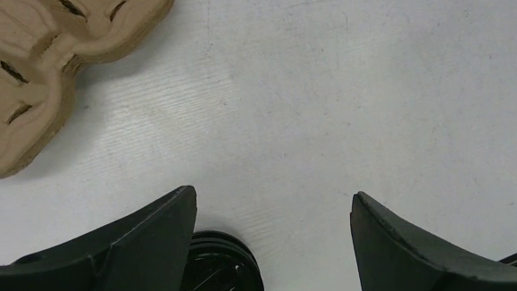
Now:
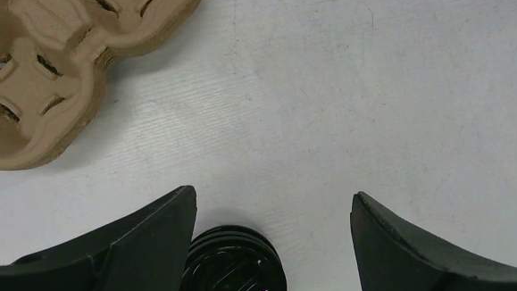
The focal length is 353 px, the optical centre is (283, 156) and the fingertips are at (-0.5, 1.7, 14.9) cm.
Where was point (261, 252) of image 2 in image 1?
[237, 258]
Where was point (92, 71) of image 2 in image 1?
[60, 80]
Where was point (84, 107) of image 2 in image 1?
[52, 117]
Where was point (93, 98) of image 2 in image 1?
[61, 107]
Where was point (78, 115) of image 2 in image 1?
[45, 125]
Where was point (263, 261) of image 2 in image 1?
[240, 266]
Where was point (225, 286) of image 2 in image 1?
out of view
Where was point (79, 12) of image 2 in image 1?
[44, 19]
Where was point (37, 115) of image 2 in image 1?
[3, 124]
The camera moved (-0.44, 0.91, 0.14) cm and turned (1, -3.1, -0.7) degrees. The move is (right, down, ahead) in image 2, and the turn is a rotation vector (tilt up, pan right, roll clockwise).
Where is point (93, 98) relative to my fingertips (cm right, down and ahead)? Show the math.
Same point in image 1: (61, 107)
Lens distortion: small
With the camera's turn undone = (61, 107) rotated by (-1, 3.1, 0.7) degrees = (88, 112)
Shift in y = 112 - 98 = 14 px
Pixels from centre = 112 - 156 = -44 px
Depth = (focal length * move down - pixels from centre * move ahead) / shift = (353 * 0.91 - (-44) * 0.14) / 14 = (321.23 - (-6.16)) / 14 = 327.39 / 14 = 23.4 cm
Right of the camera ~ -12.8 cm
Down from the camera ~ -3.9 cm
From the fingertips = (right, down, depth) - fingertips = (-12.8, -3.9, 23.4) - (-0.5, 1.7, 14.9) = (-12.3, -5.6, 8.5) cm
Would closing now pinch that exact spot? no
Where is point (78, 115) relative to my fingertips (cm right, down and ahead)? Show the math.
Same point in image 1: (45, 125)
Lens distortion: small
With the camera's turn undone = (45, 125) rotated by (-1, 3.1, 0.7) degrees = (72, 129)
Shift in y = 129 - 115 = 14 px
Pixels from centre = 129 - 156 = -27 px
Depth = (focal length * move down - pixels from centre * move ahead) / shift = (353 * 0.91 - (-27) * 0.14) / 14 = (321.23 - (-3.78)) / 14 = 325.01 / 14 = 23.2 cm
Right of the camera ~ -13.7 cm
Down from the camera ~ -2.7 cm
From the fingertips = (right, down, depth) - fingertips = (-13.7, -2.7, 23.2) - (-0.5, 1.7, 14.9) = (-13.2, -4.4, 8.3) cm
Would closing now pinch that exact spot? no
